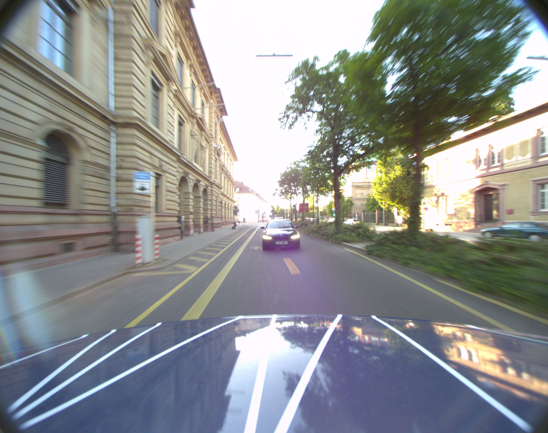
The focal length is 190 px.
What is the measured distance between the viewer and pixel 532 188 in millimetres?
15866

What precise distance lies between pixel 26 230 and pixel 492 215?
31.9 m

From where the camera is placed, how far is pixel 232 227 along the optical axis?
34634 millimetres

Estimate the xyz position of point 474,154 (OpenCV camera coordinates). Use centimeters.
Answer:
(2096, -679, 2025)

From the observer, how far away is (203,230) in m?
18.9

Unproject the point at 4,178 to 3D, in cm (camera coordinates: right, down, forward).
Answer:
(-677, -101, 482)

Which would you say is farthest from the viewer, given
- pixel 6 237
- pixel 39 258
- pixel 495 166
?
pixel 495 166

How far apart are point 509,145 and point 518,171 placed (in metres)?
2.50

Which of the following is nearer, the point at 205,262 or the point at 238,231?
the point at 205,262

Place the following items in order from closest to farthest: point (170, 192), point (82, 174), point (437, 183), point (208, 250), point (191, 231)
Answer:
point (82, 174) → point (208, 250) → point (170, 192) → point (191, 231) → point (437, 183)

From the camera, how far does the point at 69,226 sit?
6.80 m

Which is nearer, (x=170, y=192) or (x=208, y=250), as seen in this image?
(x=208, y=250)

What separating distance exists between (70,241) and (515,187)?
30.1 meters

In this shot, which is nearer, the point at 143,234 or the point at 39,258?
the point at 39,258

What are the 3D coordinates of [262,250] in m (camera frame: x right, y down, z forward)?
(-0.60, 1.51, 9.26)

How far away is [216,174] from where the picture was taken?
81.4ft

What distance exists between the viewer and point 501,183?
17918 millimetres

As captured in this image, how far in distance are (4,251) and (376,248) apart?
11.2 m

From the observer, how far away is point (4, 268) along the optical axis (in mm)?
4728

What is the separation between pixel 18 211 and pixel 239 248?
7711mm

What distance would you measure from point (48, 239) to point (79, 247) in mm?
1156

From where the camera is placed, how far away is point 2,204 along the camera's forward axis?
4.83 meters

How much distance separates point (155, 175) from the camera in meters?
10.4
